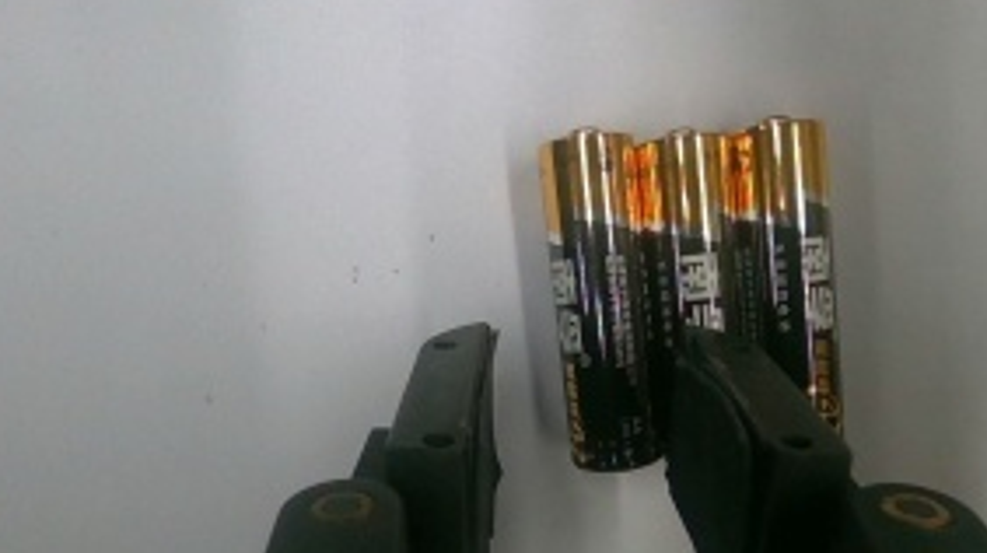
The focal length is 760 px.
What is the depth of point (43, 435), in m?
0.119
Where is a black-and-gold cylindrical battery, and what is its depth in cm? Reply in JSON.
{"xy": [785, 134], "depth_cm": 10.9}
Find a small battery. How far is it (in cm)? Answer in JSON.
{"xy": [582, 159], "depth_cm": 10.9}
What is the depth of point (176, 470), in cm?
12.1
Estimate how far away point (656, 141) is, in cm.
11.0
